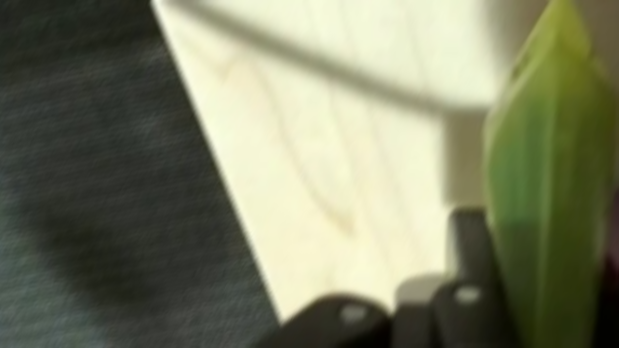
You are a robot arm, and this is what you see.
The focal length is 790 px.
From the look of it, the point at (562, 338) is 13 cm from the camera.
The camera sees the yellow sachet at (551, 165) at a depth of 12 cm.
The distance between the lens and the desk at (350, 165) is 20 cm.
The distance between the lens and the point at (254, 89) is 20 cm.
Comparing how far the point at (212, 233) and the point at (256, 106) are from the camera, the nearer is the point at (256, 106).
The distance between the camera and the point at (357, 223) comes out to 21 cm.
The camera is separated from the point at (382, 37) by 19 cm.
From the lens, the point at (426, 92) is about 19 cm away.
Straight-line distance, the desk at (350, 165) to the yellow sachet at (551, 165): 8 cm.
